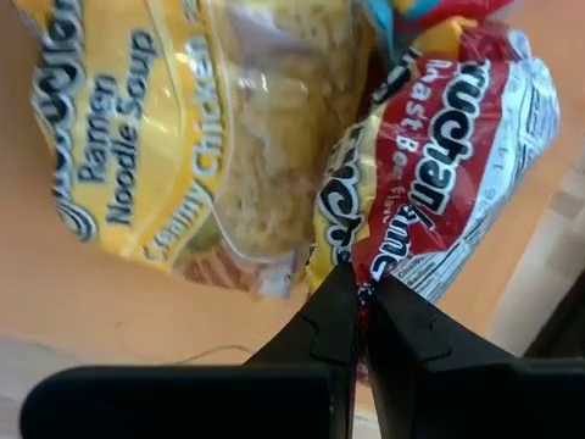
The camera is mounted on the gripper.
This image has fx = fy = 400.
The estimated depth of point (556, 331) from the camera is 0.215 m.
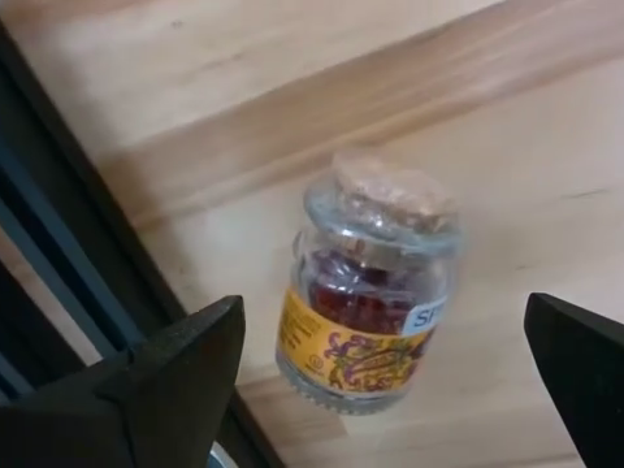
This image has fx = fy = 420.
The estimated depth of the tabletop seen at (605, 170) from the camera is 0.105 m.
